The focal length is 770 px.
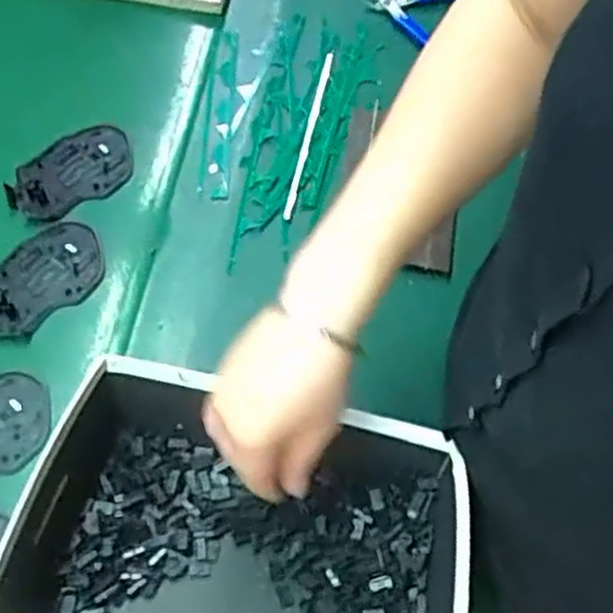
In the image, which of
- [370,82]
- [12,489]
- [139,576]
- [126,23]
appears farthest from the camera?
[126,23]

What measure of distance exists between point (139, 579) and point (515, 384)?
0.899 ft

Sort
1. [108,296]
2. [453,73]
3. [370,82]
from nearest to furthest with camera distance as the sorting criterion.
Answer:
[453,73] → [108,296] → [370,82]

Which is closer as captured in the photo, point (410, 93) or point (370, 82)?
point (410, 93)

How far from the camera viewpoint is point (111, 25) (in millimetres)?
823

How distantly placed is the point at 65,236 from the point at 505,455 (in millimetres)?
405

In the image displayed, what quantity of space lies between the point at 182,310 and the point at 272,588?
0.734ft

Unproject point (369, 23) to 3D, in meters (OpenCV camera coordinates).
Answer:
(0.061, -0.274, 0.756)

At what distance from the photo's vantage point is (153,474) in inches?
20.57

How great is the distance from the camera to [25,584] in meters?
0.45

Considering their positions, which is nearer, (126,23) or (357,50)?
(357,50)

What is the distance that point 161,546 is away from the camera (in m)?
0.49

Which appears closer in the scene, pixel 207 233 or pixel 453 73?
pixel 453 73

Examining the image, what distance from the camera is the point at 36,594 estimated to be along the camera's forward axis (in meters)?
0.45

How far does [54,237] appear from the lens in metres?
0.63

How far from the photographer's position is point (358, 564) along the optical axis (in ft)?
1.65

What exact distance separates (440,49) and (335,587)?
331 millimetres

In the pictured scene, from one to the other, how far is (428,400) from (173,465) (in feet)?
0.66

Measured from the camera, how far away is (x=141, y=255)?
25.70 inches

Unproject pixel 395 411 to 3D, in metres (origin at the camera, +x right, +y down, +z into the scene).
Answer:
(0.069, 0.081, 0.604)

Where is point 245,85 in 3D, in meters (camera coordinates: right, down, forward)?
(-0.056, -0.204, 0.714)

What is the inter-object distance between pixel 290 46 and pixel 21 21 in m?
0.30

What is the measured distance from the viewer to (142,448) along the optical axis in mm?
526
